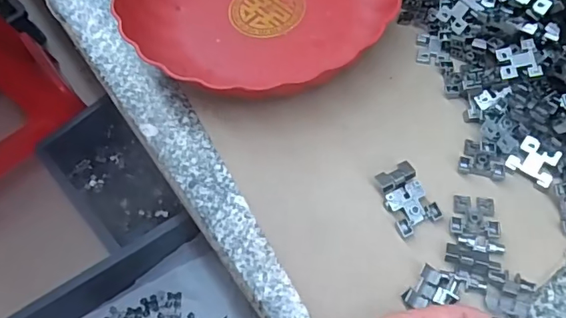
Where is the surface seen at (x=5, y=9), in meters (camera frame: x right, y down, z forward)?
(-0.872, -0.479, 1.635)

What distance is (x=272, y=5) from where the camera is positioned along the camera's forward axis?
462 millimetres

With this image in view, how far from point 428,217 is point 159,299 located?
79.1 cm

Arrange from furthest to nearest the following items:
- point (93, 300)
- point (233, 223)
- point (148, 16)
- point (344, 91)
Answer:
point (93, 300) > point (148, 16) > point (344, 91) > point (233, 223)

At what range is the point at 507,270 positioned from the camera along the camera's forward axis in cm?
31.3

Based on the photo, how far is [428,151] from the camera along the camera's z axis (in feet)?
1.22

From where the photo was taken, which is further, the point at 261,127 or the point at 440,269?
the point at 261,127

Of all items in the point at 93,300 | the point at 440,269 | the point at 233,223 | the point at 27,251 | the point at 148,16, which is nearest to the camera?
the point at 440,269

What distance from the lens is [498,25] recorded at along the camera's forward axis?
36.2 cm

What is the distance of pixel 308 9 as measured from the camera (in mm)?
455

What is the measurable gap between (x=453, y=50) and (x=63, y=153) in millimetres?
1108

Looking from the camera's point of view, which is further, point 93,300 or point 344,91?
point 93,300

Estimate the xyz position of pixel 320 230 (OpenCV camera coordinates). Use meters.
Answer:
(0.027, 0.050, 0.357)

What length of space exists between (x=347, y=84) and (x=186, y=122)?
13.7cm

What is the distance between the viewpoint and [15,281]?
1516mm

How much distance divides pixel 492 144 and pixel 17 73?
1.13 meters

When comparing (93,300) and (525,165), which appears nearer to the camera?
(525,165)

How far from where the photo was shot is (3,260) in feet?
4.82

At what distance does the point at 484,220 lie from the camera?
0.33 metres

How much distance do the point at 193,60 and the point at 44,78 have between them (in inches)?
37.03

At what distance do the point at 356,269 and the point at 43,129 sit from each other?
1.17 meters

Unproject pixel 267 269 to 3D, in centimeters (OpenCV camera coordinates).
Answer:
(-0.9, 7.4, 34.9)

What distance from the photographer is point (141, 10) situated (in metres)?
0.46
